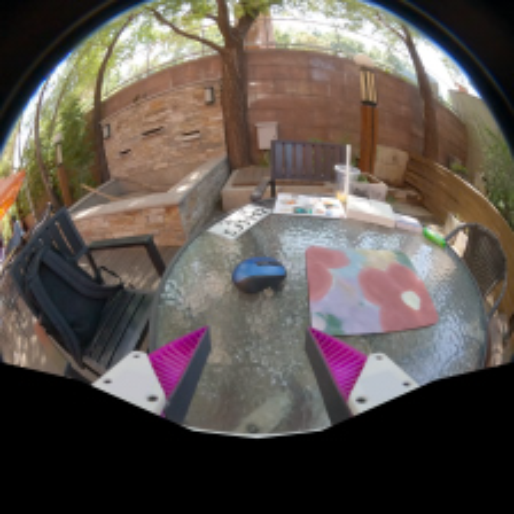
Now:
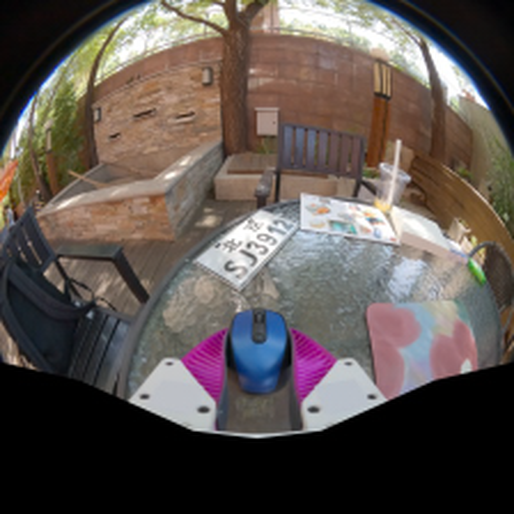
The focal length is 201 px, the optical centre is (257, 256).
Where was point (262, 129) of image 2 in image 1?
[263, 144]
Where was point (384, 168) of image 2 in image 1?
[339, 169]
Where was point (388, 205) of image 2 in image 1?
[345, 195]
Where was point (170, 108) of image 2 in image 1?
[177, 127]
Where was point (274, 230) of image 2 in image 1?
[255, 214]
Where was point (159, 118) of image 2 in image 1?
[167, 135]
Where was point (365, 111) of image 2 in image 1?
[359, 119]
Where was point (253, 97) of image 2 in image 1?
[253, 113]
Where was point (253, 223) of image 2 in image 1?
[243, 211]
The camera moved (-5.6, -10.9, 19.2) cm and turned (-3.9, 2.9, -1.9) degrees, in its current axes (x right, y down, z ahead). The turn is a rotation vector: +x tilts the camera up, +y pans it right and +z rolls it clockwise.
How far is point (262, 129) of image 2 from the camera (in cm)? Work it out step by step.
In image 1: (263, 144)
Lens distortion: too large to triangulate
Depth ≈ 253.5 cm
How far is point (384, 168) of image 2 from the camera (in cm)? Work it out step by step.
In image 1: (339, 169)
Lens distortion: too large to triangulate
Depth ≈ 36.5 cm
